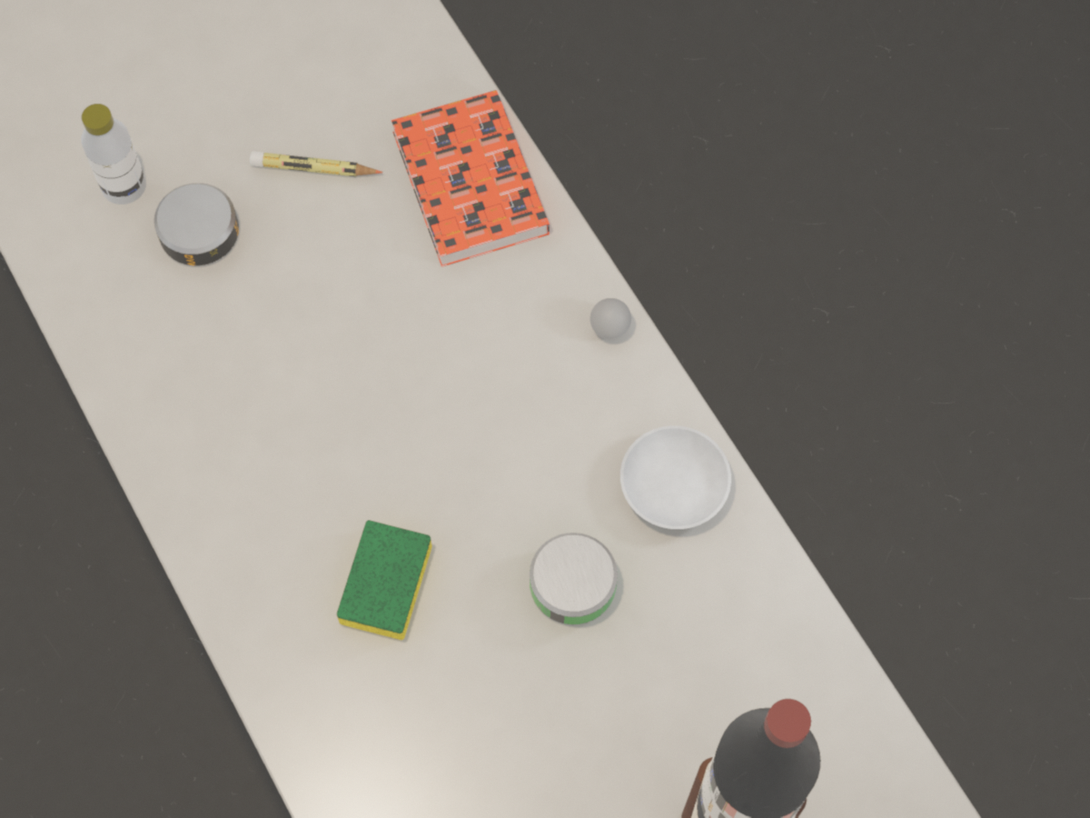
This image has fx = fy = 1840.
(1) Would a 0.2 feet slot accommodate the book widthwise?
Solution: no
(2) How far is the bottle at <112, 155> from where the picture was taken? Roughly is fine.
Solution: I'd estimate 6 feet.
